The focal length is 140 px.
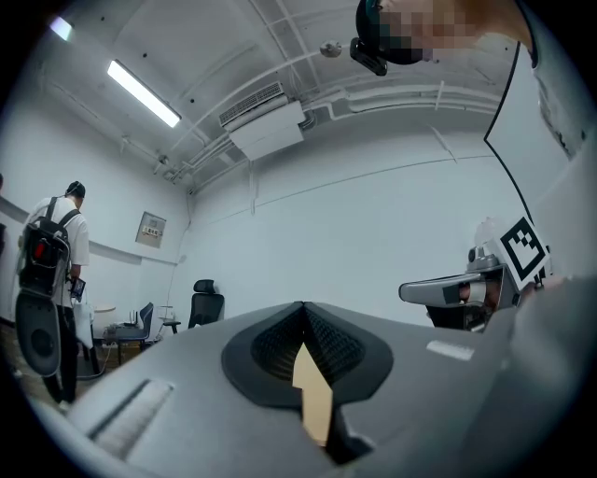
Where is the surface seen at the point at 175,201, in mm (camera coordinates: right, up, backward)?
(-2359, 662, -2139)

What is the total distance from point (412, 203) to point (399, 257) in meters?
0.53

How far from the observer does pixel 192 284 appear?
5.986 feet

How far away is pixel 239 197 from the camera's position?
196.9 cm

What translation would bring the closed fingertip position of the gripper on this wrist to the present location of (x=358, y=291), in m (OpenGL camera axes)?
(0.471, -0.400, -0.935)

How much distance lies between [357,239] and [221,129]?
7.726ft

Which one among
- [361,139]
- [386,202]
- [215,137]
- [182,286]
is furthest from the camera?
[182,286]

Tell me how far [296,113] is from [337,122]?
857 mm

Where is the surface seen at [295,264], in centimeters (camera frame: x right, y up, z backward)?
(-4.0, -27.6, -132.6)

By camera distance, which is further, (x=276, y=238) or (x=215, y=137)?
(x=215, y=137)

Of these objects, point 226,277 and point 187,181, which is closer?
point 226,277

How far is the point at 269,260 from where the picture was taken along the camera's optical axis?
4.750ft

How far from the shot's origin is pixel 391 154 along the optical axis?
128.3cm

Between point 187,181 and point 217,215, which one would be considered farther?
point 187,181

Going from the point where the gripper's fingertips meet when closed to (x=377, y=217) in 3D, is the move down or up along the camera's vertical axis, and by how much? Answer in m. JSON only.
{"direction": "up", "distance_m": 0.214}

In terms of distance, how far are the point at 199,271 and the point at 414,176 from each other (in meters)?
3.01

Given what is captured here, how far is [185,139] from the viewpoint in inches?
61.90

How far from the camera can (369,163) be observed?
1348 mm

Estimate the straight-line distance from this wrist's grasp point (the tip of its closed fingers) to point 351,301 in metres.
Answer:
1.12

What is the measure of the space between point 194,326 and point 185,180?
254.6cm

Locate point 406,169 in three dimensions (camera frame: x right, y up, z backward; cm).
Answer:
(110.8, 69.0, -117.4)

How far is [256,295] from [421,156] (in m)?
2.35

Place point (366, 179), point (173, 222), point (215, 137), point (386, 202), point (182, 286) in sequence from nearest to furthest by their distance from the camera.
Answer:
point (386, 202)
point (366, 179)
point (215, 137)
point (182, 286)
point (173, 222)

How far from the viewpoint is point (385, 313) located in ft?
2.98

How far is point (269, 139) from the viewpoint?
154.0cm

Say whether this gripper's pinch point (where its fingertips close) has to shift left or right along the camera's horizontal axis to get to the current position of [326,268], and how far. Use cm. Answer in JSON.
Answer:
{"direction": "right", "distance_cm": 23.3}

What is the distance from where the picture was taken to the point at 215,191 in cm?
231.3
